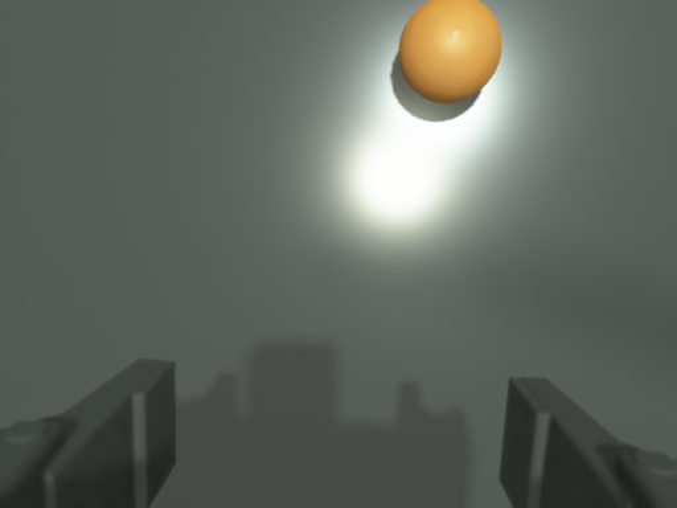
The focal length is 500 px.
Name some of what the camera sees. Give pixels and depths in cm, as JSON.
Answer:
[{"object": "ball", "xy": [450, 49], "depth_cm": 17.9}]

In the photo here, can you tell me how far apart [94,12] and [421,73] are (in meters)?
0.15

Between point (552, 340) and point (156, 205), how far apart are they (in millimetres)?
192

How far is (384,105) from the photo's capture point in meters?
0.22

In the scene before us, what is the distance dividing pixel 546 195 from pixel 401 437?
0.13 meters

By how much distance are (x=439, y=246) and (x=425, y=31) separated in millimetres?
90

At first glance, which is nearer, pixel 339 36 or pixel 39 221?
pixel 339 36

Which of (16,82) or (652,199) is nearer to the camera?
(652,199)

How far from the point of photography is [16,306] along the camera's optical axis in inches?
9.73

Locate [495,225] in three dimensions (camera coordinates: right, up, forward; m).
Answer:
(0.069, 0.013, 0.222)

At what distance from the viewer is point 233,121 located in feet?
0.75

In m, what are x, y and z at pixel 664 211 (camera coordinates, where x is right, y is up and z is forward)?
(0.140, 0.018, 0.214)

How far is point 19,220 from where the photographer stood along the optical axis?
0.24 m

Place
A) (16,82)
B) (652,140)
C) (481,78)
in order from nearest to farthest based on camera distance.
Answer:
(481,78) < (652,140) < (16,82)

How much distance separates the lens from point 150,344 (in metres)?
0.24

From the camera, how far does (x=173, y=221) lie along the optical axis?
23.5 cm

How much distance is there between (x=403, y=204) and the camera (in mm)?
225

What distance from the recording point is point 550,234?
0.22 m
